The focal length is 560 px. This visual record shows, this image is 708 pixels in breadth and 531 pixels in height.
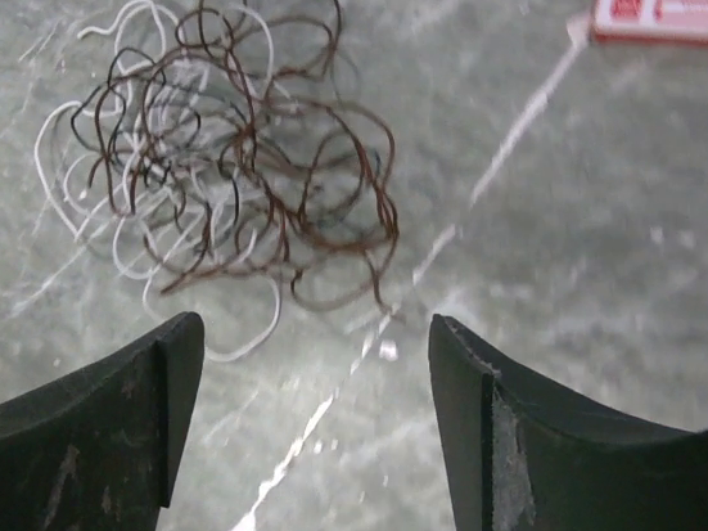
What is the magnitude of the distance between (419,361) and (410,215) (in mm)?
67

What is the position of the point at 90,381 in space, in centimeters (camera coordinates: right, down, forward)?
(-4.5, 2.0, 9.3)

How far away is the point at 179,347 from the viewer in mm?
126

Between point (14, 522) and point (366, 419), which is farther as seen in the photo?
point (366, 419)

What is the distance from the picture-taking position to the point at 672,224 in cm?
22.1

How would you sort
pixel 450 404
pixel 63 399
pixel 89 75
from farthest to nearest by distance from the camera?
pixel 89 75, pixel 450 404, pixel 63 399

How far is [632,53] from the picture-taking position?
22.6cm

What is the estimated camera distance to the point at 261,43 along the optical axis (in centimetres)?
28.5

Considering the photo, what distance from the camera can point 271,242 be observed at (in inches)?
11.08

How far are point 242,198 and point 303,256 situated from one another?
4.7 centimetres

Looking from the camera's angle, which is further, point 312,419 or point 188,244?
point 188,244

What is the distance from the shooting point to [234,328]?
11.33 inches

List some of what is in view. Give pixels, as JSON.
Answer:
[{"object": "cables", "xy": [219, 158]}]

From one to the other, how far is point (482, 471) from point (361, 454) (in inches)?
6.98

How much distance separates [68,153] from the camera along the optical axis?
32.9 centimetres

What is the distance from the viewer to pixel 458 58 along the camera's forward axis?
0.823ft

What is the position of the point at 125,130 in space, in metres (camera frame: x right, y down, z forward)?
(-0.132, -0.078, 0.315)

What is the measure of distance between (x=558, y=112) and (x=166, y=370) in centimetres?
19.4
